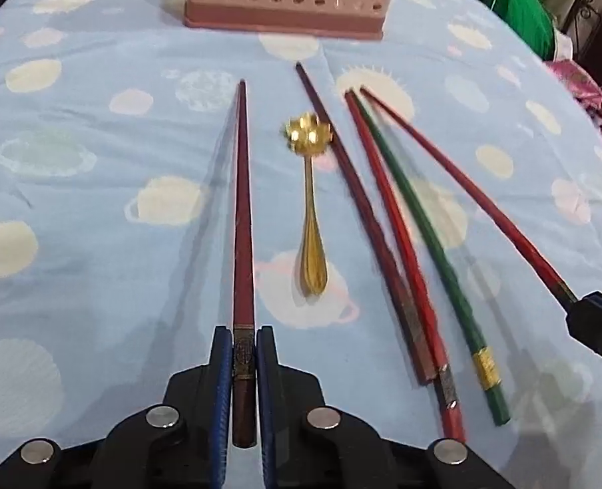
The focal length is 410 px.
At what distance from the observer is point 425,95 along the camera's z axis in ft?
1.002

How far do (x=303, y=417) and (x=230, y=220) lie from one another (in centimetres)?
13.8

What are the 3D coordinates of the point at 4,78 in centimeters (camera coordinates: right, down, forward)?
(-21.6, -12.4, 22.7)

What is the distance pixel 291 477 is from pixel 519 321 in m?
0.190

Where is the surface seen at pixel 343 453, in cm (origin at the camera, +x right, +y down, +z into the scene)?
(0.9, 3.7, 6.6)

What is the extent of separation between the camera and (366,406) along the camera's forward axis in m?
0.165

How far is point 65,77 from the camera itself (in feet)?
0.782

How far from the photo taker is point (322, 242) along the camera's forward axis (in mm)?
207

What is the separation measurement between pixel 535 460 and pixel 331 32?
13.88 inches

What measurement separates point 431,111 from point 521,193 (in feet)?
0.305

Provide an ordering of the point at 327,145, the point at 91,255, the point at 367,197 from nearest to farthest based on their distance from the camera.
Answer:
the point at 91,255
the point at 367,197
the point at 327,145

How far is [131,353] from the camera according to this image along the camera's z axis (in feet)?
0.509

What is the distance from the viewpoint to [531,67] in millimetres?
422

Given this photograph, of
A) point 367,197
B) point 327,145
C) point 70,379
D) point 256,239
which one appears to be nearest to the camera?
point 70,379

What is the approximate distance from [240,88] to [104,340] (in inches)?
7.37

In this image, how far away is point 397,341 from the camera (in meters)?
0.186

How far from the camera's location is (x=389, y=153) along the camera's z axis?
0.830 ft

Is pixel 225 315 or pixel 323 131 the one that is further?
pixel 323 131

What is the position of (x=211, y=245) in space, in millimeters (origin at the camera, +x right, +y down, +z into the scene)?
(-43, 1, 192)

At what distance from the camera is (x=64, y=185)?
0.625 ft

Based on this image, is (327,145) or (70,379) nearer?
(70,379)

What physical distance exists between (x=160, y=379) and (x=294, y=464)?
10.3cm

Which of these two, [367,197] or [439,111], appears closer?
[367,197]
